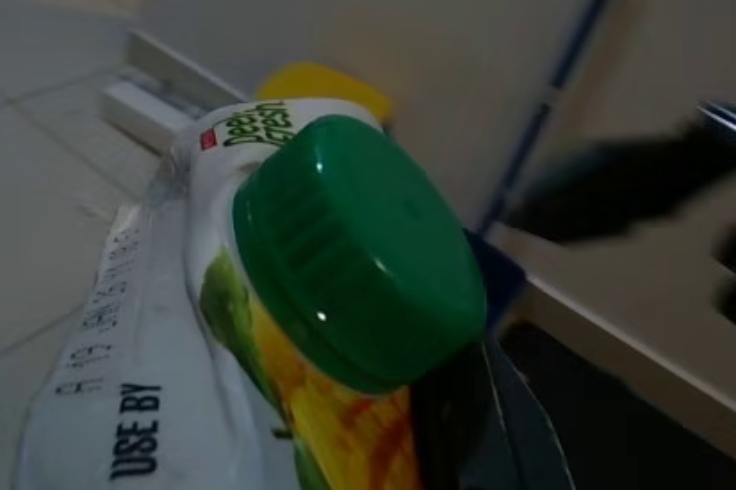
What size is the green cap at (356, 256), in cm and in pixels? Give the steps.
Real size ≈ 2.6 cm
Edge pixels: (282, 150), (432, 366)
Size in pixels = sqrt((432 - 282)^2 + (366 - 150)^2) = 263 px
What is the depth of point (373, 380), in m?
0.069
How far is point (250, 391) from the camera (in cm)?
6.6
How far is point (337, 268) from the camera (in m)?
0.066
